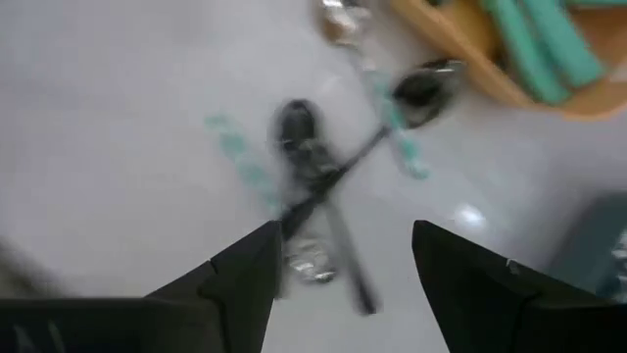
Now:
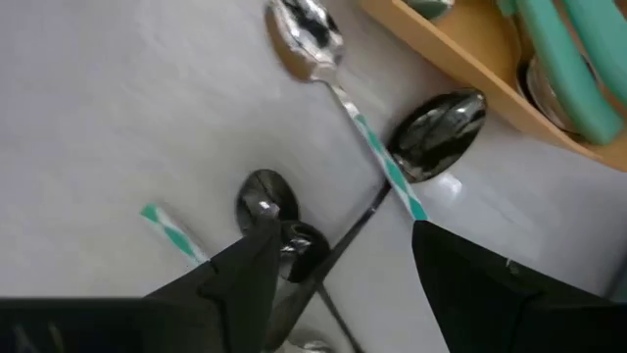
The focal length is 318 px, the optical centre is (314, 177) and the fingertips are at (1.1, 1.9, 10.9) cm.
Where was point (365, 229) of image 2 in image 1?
[364, 161]
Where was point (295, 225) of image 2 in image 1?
[311, 143]
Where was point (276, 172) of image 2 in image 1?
[305, 104]
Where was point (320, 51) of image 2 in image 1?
[350, 20]
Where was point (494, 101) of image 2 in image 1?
[473, 71]
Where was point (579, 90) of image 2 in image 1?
[535, 66]
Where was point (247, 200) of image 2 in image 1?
[281, 127]
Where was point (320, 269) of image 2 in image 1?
[327, 183]
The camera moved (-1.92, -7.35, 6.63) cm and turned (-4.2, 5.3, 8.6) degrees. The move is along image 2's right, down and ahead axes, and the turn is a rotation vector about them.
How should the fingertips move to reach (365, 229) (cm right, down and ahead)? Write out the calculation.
Same point in image 1: (364, 161)
Lens distortion: small
With the camera's turn undone = (364, 161) rotated by (4.2, -5.3, -8.6) degrees = (330, 133)
Disparity in y = 133 - 229 = -96 px
Pixels from centre = 133 - 177 = -44 px
Depth = (focal length · move down - pixels from centre · move ahead) / disparity = (318 · (-7.35) - (-44) · 6.63) / (-96) = (-2337.3 - (-291.72)) / (-96) = -2045.58 / (-96) = 21.3 cm
Right of the camera = (x - centre x) · depth / focal length = (365 - 314) · 21.3 / 318 = 3.4 cm
Down from the camera = (y - centre y) · depth / focal length = (229 - 177) · 21.3 / 318 = 3.5 cm
Offset = (right, down, depth) - fingertips = (3.4, 3.5, 21.3) - (1.1, 1.9, 10.9) = (2.3, 1.6, 10.4) cm
If I closed now, would that point be between the fingertips? no
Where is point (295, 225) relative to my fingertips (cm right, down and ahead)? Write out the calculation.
Same point in image 1: (311, 143)
Lens distortion: small
With the camera's turn undone = (311, 143) rotated by (4.2, -5.3, -8.6) degrees = (274, 122)
Disparity in y = 122 - 225 = -103 px
Pixels from centre = 122 - 177 = -55 px
Depth = (focal length · move down - pixels from centre · move ahead) / disparity = (318 · (-7.35) - (-55) · 6.63) / (-103) = (-2337.3 - (-364.65)) / (-103) = -1972.65 / (-103) = 19.2 cm
Right of the camera = (x - centre x) · depth / focal length = (295 - 314) · 19.2 / 318 = -1.1 cm
Down from the camera = (y - centre y) · depth / focal length = (225 - 177) · 19.2 / 318 = 2.9 cm
Offset = (right, down, depth) - fingertips = (-1.1, 2.9, 19.2) - (1.1, 1.9, 10.9) = (-2.2, 1.0, 8.3) cm
If I closed now, would that point be between the fingertips? no
